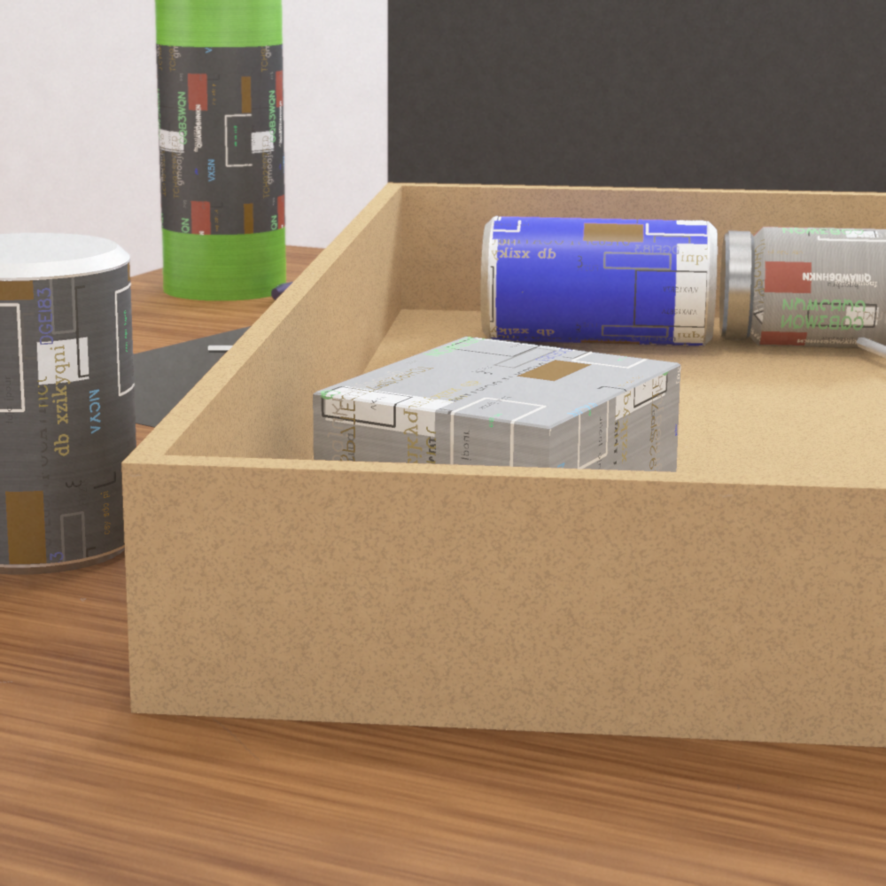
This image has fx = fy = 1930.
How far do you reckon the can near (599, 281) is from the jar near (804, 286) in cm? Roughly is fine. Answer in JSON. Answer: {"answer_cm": 11}
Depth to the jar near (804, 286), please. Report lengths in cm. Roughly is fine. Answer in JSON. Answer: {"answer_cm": 100}
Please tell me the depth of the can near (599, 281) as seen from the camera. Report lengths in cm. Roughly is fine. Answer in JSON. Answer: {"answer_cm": 100}
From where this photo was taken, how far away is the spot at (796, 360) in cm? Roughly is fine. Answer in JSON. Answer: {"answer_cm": 100}
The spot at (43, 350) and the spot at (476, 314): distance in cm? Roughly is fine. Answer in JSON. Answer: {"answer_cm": 48}
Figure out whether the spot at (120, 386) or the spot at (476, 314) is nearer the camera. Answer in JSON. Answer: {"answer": "spot at (120, 386)"}
